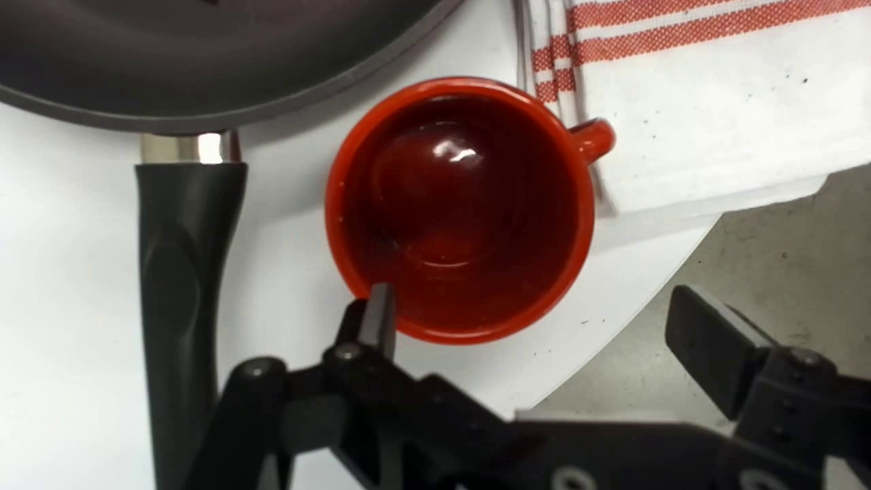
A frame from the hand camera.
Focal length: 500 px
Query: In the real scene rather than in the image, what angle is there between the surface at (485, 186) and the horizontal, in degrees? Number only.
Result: 8
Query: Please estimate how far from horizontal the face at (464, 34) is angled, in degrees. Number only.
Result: 0
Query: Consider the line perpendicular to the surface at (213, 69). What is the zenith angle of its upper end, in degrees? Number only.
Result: 42
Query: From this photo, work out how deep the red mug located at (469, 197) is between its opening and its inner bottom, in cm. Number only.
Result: 7.4
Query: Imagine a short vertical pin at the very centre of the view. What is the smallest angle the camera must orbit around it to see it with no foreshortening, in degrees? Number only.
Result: 79
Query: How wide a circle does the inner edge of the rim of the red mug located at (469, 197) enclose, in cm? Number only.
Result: 8.3
